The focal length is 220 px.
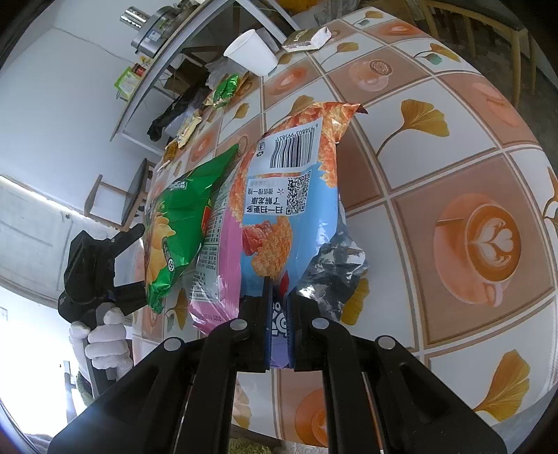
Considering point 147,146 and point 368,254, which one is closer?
point 368,254

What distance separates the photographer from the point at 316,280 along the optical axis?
4.17 inches

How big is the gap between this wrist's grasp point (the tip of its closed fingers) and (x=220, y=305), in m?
0.041

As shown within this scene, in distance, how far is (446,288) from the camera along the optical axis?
0.088 metres

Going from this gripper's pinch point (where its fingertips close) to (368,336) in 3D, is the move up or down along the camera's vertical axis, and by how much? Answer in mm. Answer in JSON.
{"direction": "down", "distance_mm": 26}

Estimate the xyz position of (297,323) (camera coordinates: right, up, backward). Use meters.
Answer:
(0.008, -0.037, -0.079)

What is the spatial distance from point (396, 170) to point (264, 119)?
0.195 metres

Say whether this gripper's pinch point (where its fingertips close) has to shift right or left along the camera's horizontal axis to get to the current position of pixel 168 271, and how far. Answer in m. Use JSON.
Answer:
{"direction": "left", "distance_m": 0.086}

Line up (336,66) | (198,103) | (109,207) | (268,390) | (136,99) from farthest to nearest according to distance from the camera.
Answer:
1. (109,207)
2. (198,103)
3. (136,99)
4. (336,66)
5. (268,390)

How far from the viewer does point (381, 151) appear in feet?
0.462

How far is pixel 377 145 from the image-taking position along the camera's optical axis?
145 mm

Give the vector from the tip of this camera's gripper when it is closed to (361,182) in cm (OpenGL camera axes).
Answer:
(6.0, 7.1, -1.5)

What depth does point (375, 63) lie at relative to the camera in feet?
0.563

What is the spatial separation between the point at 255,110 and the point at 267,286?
279 millimetres

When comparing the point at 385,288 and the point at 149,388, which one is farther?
the point at 385,288

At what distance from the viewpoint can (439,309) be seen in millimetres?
86

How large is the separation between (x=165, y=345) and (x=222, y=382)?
0.093 feet

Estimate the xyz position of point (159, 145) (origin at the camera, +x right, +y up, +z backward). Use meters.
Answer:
(-0.877, 0.632, -1.338)

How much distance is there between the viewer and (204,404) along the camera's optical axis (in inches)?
1.57

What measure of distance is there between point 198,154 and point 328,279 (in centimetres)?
35.2

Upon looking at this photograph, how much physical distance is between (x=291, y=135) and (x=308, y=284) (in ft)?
0.310

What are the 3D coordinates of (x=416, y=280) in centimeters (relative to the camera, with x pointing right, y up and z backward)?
(7.9, -2.9, -10.1)

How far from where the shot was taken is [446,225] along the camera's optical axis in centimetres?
9.7

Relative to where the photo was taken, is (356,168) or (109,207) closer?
(356,168)

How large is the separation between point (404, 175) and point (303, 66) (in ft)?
0.844

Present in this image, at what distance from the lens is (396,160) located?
131 millimetres

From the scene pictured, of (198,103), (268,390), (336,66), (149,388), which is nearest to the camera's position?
(149,388)
